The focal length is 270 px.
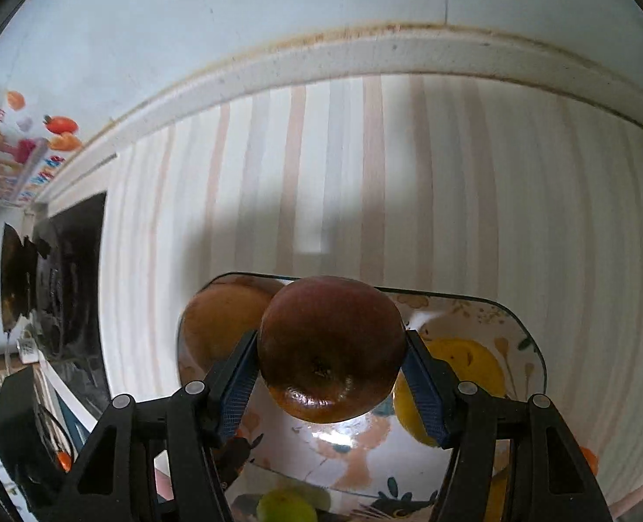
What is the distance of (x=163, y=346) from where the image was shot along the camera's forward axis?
23.8 centimetres

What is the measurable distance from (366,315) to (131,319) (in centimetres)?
29.8

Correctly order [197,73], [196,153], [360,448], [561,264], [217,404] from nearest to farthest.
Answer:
1. [217,404]
2. [561,264]
3. [360,448]
4. [197,73]
5. [196,153]

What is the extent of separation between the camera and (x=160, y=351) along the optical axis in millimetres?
240

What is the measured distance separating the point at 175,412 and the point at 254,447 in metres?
0.167

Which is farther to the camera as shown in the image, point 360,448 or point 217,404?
point 360,448

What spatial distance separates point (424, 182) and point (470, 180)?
0.110 feet

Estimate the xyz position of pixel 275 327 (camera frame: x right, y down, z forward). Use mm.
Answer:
(-16, 23, 93)

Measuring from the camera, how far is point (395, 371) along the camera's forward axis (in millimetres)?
95

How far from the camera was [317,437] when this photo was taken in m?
0.176

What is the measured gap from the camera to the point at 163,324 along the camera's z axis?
0.782 ft

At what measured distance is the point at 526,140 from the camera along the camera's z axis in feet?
0.475

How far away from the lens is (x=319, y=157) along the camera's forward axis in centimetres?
19.4

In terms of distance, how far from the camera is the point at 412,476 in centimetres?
14.4

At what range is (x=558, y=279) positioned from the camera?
0.136 meters

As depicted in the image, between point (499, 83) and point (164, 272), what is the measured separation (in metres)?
0.354

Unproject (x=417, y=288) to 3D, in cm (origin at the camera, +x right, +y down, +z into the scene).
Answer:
(6.3, 1.8, 16.9)

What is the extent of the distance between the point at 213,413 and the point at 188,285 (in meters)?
0.188

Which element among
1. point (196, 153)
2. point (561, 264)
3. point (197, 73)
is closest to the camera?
point (561, 264)

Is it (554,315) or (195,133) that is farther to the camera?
(195,133)

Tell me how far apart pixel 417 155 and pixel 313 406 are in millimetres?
168

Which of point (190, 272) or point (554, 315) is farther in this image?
point (190, 272)

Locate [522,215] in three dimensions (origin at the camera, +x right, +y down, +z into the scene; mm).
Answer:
(139, -33, 147)
